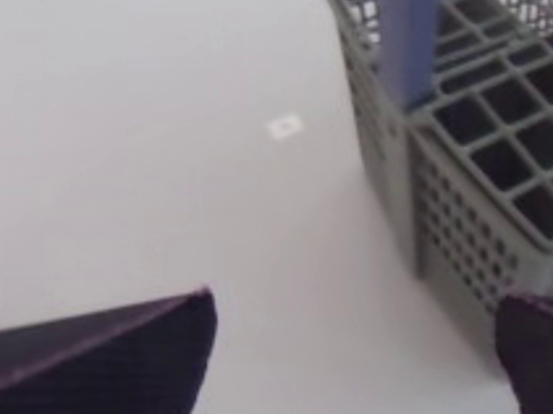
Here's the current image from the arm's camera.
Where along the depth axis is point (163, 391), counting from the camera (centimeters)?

Estimated at 8.7 cm.

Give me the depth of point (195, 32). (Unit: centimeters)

It's 42.1 cm away.

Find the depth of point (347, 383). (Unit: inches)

Maybe 10.0 in.

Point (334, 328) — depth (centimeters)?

I'd say 27.1 cm.

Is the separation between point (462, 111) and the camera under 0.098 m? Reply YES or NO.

NO

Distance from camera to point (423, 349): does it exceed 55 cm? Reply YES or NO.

NO

